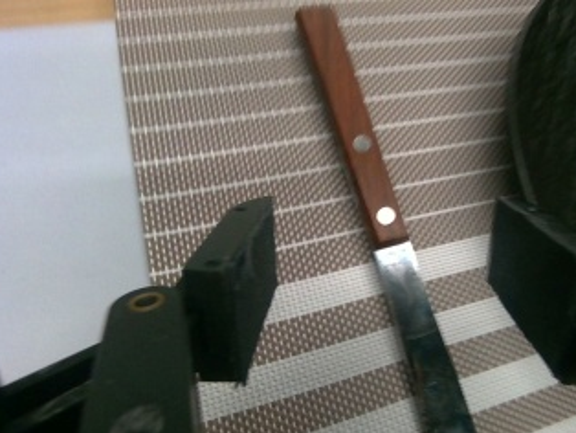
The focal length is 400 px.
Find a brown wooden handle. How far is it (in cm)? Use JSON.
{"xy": [318, 21], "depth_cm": 15.3}
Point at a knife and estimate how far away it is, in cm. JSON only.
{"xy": [444, 411], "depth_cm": 12.5}
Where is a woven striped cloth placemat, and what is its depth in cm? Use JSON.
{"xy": [233, 142], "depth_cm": 14.5}
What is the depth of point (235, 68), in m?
0.154
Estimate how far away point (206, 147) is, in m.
0.142
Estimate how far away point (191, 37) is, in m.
0.155
